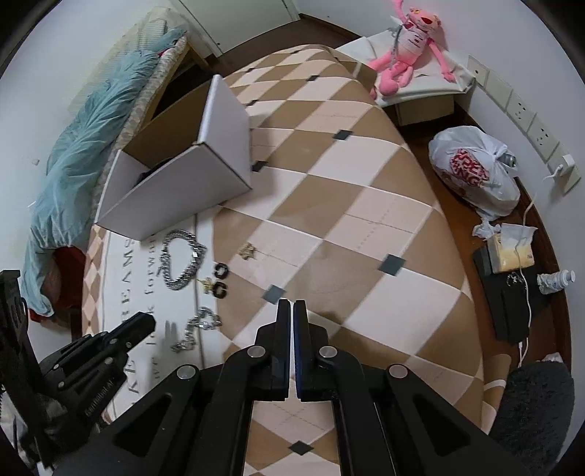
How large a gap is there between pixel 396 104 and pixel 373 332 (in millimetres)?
632

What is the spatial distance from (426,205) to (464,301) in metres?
0.071

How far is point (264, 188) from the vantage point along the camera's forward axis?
19.1 cm

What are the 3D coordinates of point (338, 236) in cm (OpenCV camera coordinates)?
(3.3, -0.9, 15.4)

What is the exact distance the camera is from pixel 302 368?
7.3cm

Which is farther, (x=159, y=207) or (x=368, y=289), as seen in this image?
(x=159, y=207)

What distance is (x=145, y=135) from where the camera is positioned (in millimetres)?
220

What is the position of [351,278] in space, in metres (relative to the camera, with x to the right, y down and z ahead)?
(0.040, 0.019, 0.143)

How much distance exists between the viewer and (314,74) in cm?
22.2

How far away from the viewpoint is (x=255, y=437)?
5.10 inches

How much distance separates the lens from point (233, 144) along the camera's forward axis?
0.579ft

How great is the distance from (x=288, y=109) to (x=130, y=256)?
27.1cm

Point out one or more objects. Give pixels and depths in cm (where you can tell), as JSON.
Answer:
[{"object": "white plastic bag", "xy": [475, 171], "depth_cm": 35.6}, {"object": "checkered brown-and-cream cover", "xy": [347, 204], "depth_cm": 15.8}, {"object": "teal blanket", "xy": [91, 139]}, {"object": "pink plush toy", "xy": [409, 33]}]

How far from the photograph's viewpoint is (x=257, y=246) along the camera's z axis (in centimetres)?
17.6

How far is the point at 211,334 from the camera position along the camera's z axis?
169 millimetres

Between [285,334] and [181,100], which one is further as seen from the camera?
[181,100]

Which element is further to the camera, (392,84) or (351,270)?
(392,84)

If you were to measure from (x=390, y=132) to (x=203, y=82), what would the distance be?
196.3 centimetres
